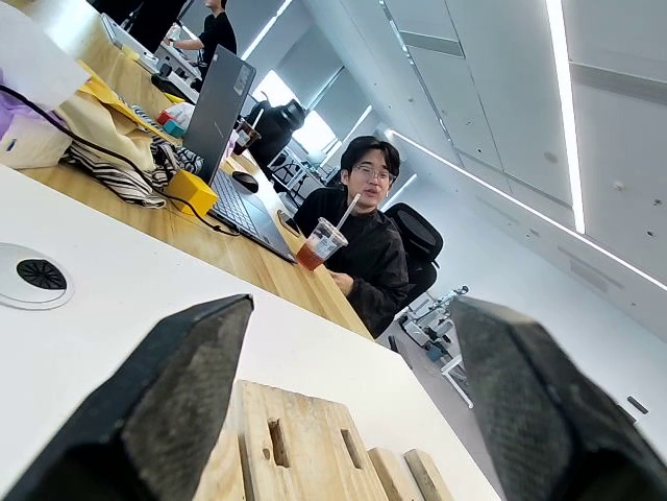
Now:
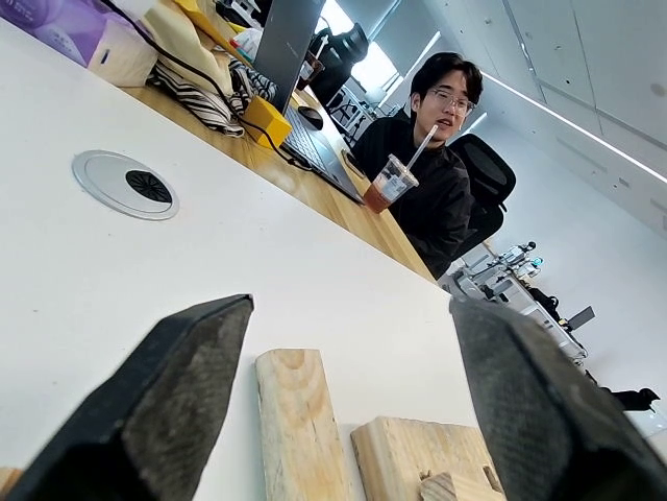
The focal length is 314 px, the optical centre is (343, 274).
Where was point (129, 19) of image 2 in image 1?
[41, 110]
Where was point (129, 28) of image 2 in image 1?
[39, 120]
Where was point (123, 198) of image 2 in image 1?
[10, 290]
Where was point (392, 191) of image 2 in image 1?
[323, 250]
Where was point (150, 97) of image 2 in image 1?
[61, 176]
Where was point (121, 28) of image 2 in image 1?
[30, 120]
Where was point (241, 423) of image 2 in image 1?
out of view
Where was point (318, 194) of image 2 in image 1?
[246, 257]
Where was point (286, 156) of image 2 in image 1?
[212, 223]
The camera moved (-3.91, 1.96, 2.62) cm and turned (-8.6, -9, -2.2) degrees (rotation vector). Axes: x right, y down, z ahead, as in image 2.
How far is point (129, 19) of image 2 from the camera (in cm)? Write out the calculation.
Same point in image 1: (41, 110)
Lens distortion: small
Corrected for the turn = (41, 110) rotated by (8.6, 9, 2.2) degrees = (109, 61)
Shift in y = 61 - 19 = 42 px
Pixels from centre = 61 - 274 = -213 px
Depth = (focal length * move down - pixels from centre * move ahead) / shift = (314 * 1.96 - (-213) * 2.62) / 42 = (615.44 - (-558.06)) / 42 = 1173.5 / 42 = 27.9 cm
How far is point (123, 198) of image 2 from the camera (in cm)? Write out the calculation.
Same point in image 1: (10, 290)
Lens distortion: small
Corrected for the turn = (10, 290) rotated by (8.6, 9, 2.2) degrees = (99, 233)
Shift in y = 233 - 198 = 35 px
Pixels from centre = 233 - 274 = -41 px
Depth = (focal length * move down - pixels from centre * move ahead) / shift = (314 * 1.96 - (-41) * 2.62) / 35 = (615.44 - (-107.42)) / 35 = 722.86 / 35 = 20.7 cm
